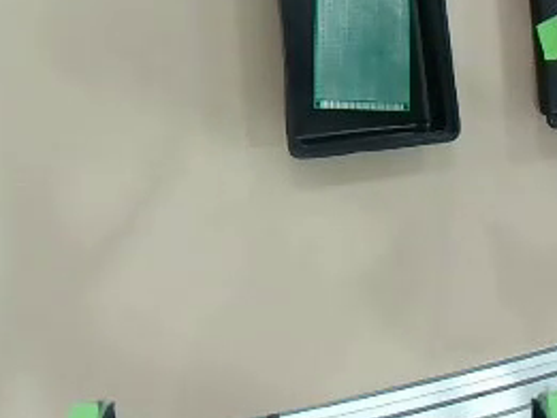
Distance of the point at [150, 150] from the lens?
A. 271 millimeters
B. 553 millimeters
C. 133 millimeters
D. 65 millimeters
B. 553 millimeters

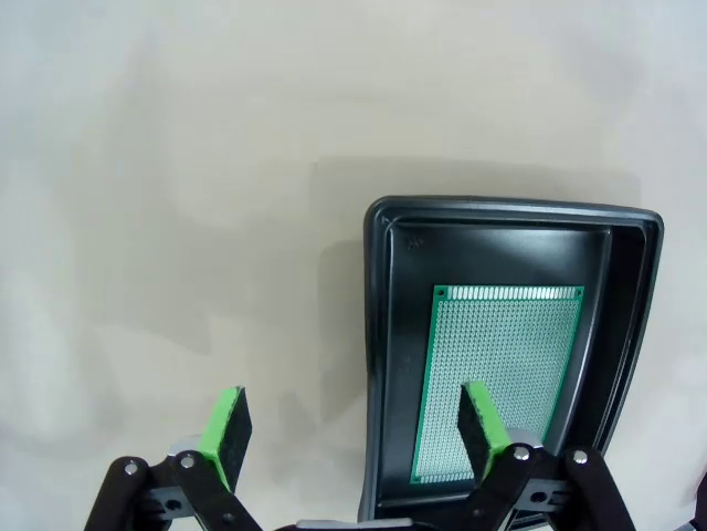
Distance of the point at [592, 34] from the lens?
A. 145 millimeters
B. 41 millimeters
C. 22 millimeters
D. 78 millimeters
A. 145 millimeters

